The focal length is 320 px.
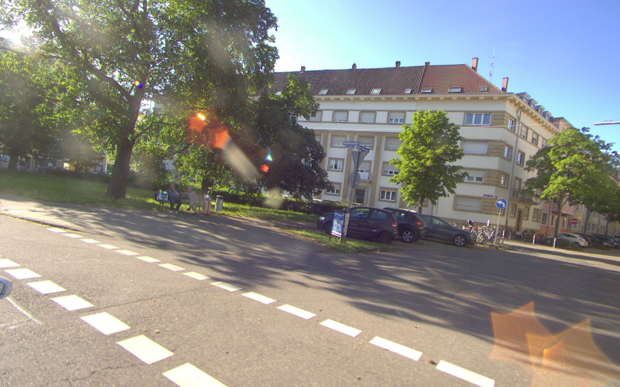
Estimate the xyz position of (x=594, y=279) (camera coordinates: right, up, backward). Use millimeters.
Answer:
(10117, -2673, -11380)

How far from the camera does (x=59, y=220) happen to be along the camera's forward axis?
886 cm

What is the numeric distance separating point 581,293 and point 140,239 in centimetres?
1156

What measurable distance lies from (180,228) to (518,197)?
135 ft

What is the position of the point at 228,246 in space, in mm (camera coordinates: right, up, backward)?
(-2355, -1206, -9062)

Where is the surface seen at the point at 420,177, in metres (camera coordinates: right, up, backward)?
(8.29, 1.84, -24.28)

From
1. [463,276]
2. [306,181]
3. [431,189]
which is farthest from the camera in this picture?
[431,189]

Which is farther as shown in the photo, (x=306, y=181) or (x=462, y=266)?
(x=306, y=181)

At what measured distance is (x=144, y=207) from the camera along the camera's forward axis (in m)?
13.8

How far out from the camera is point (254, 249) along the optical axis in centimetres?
912

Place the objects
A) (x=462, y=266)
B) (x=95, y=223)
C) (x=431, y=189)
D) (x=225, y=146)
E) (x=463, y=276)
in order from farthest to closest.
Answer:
1. (x=431, y=189)
2. (x=225, y=146)
3. (x=462, y=266)
4. (x=95, y=223)
5. (x=463, y=276)

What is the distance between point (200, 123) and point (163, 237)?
10.1 meters

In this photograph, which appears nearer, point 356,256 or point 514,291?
point 514,291

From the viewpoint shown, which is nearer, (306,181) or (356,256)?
(356,256)

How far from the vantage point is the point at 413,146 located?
86.2 ft

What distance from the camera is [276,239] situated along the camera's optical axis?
11.1m

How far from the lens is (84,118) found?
15.4 meters

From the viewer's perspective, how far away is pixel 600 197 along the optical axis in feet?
111

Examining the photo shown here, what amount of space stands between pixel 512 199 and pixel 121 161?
39578 millimetres

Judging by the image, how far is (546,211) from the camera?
45847 mm

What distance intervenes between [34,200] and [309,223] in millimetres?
11974

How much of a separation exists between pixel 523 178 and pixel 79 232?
149 ft

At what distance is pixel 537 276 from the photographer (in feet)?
34.1
